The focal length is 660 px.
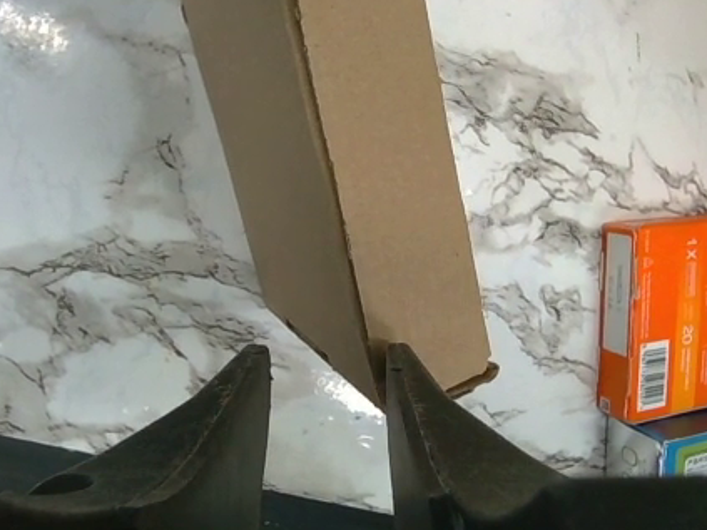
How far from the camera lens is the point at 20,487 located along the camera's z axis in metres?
0.254

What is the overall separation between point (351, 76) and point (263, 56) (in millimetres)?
31

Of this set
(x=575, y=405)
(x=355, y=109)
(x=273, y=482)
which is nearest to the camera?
(x=355, y=109)

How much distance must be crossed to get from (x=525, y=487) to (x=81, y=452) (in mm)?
232

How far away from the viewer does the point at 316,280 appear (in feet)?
0.617

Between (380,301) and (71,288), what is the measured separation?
0.143 meters

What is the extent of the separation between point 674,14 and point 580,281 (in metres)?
0.141

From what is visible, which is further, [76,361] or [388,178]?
[76,361]

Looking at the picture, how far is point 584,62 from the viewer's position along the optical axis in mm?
313

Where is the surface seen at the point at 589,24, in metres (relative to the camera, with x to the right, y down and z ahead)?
(0.112, -0.114, 0.311)

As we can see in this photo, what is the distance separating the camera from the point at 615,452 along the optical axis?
1.123 feet

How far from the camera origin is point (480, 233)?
30.7 cm

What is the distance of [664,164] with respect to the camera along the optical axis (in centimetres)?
33.9

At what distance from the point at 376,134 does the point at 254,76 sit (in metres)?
0.048

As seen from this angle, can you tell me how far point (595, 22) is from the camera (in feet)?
1.024

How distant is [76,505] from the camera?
6.5cm

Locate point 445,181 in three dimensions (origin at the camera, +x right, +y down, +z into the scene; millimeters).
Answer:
(23, -21, 168)

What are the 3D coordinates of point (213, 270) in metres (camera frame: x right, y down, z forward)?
(-0.057, 0.002, 0.266)

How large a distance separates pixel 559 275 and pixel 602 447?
103 mm

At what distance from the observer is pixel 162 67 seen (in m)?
0.248

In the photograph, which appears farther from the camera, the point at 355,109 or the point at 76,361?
the point at 76,361

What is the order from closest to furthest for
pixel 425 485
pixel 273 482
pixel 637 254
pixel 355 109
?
pixel 425 485
pixel 355 109
pixel 273 482
pixel 637 254
